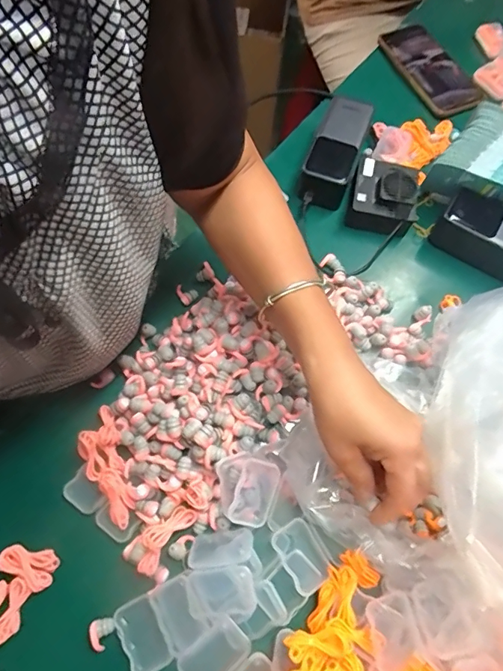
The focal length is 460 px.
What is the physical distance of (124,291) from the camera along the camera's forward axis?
32.9 cm

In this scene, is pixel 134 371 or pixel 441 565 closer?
pixel 441 565

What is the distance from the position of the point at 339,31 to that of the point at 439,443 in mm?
928

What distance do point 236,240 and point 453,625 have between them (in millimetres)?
331

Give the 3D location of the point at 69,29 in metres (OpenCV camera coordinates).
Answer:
(-0.078, -0.130, 0.194)

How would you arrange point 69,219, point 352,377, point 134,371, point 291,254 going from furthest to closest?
point 134,371, point 291,254, point 352,377, point 69,219

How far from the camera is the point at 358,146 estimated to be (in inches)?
20.76

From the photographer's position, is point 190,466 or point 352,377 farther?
point 190,466

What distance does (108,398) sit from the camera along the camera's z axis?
45.4 centimetres

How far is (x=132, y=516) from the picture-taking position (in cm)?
41.2

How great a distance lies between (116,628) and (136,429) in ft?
0.536

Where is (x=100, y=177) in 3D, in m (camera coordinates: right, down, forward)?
(-0.085, -0.089, 0.256)

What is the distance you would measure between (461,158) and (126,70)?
393 millimetres

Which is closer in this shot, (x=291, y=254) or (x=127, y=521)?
(x=291, y=254)

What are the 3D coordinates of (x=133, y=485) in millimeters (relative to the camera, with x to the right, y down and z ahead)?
(-108, 137, 416)

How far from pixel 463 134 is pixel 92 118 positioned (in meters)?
0.428

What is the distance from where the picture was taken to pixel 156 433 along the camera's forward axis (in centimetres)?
42.0

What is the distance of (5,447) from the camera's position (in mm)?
441

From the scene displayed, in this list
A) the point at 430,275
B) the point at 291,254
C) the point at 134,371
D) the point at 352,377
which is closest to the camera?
the point at 352,377

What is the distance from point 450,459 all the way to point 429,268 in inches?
10.76

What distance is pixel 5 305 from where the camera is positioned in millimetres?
272

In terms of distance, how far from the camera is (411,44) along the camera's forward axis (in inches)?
25.32

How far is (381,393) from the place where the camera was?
32.5 cm
